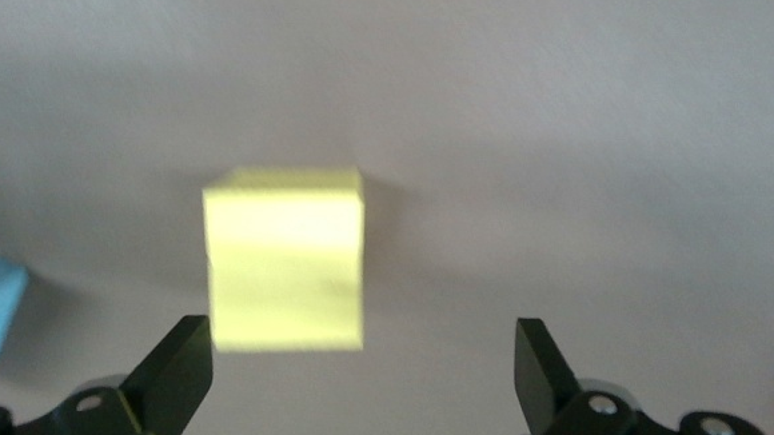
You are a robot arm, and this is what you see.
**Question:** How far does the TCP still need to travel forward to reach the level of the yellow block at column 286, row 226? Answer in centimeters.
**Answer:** Around 3.9 centimeters

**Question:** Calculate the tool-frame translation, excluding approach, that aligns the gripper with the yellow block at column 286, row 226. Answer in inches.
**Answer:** Left 1.3 inches, then up 1.2 inches

